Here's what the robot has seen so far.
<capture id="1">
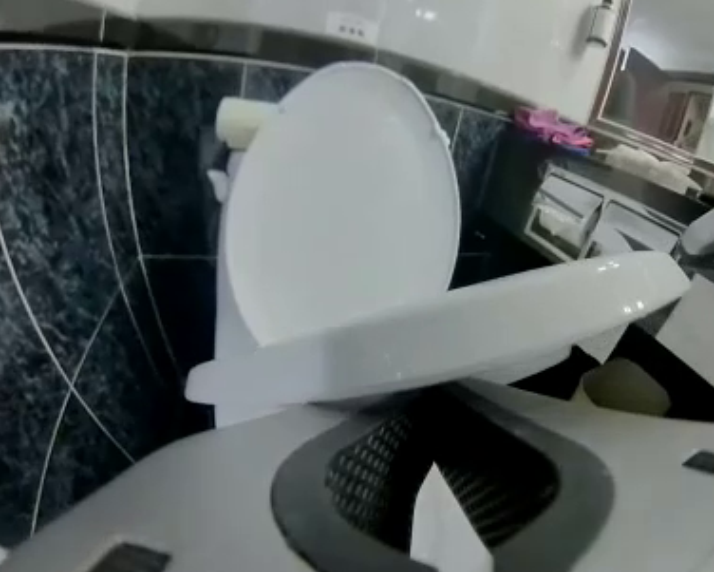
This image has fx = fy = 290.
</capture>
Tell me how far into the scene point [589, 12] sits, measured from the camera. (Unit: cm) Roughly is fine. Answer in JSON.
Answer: {"answer_cm": 38}
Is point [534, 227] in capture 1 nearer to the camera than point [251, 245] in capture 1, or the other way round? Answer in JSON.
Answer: {"answer": "point [251, 245] in capture 1"}
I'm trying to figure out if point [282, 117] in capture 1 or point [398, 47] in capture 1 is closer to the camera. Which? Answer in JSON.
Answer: {"answer": "point [282, 117] in capture 1"}
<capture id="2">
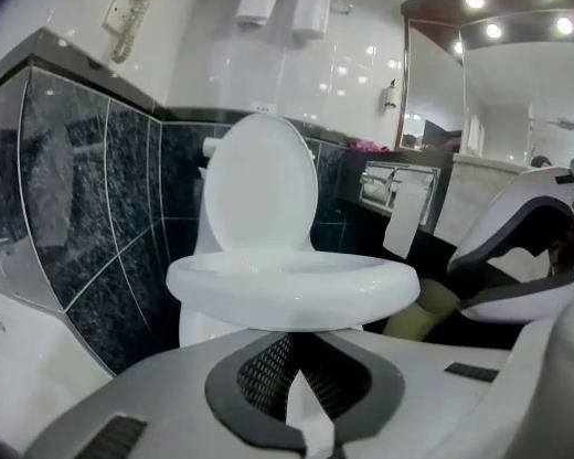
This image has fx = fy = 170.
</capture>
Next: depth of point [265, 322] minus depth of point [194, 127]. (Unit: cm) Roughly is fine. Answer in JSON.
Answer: {"answer_cm": -49}
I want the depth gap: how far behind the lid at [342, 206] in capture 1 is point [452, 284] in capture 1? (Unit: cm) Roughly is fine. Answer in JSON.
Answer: {"answer_cm": 46}
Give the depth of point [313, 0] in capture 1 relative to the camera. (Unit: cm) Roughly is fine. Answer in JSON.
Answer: {"answer_cm": 37}
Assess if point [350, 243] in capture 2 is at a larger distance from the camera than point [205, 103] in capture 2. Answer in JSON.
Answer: {"answer": true}
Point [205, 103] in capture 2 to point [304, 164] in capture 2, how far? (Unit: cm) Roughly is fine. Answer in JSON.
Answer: {"answer_cm": 49}
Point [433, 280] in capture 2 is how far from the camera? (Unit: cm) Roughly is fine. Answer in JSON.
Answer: {"answer_cm": 60}
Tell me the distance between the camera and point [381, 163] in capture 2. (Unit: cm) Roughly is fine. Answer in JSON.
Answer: {"answer_cm": 54}
